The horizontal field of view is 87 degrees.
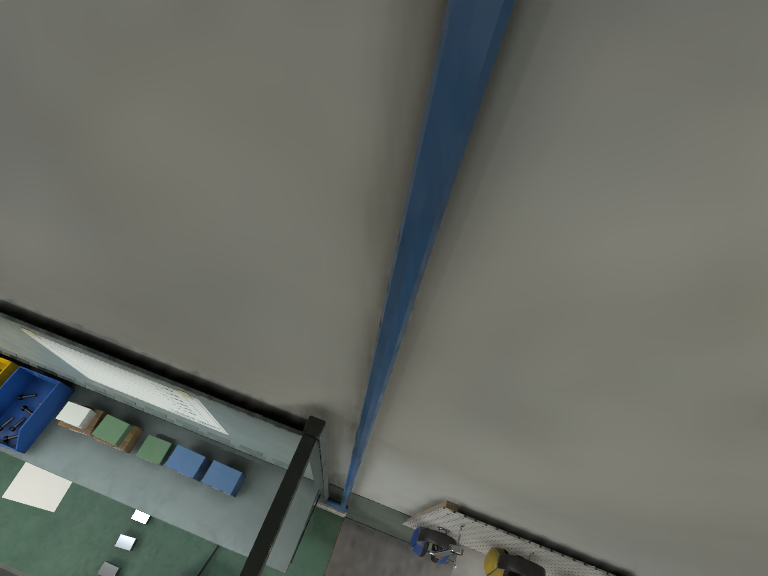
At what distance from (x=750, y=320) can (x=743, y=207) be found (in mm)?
91

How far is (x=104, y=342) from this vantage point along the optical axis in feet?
2.817

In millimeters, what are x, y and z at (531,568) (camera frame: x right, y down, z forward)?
(356, 677, 984)

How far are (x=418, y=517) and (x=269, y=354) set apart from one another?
34.80 inches

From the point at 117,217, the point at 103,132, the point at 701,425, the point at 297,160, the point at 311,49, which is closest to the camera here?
the point at 311,49

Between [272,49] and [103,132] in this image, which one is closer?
[272,49]

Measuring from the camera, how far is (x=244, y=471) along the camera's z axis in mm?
1215

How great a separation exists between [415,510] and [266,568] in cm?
68.5

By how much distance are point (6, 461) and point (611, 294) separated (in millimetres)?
2213

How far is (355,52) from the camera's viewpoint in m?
0.194

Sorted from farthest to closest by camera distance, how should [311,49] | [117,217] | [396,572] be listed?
[396,572], [117,217], [311,49]

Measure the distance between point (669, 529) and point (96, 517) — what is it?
1841 mm

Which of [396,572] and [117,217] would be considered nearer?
[117,217]

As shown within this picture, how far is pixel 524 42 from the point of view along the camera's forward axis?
0.548 feet

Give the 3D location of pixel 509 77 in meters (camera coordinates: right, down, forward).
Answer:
(0.055, -0.093, 0.180)

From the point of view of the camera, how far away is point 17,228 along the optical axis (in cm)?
51.4

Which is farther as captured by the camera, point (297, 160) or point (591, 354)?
point (591, 354)

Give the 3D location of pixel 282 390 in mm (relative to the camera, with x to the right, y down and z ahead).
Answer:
(-173, 174, 694)

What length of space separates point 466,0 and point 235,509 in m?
1.335

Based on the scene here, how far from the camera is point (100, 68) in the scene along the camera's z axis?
0.838 feet

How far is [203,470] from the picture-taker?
118.0cm

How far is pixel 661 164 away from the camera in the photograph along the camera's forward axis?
187mm

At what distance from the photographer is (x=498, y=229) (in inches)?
9.87
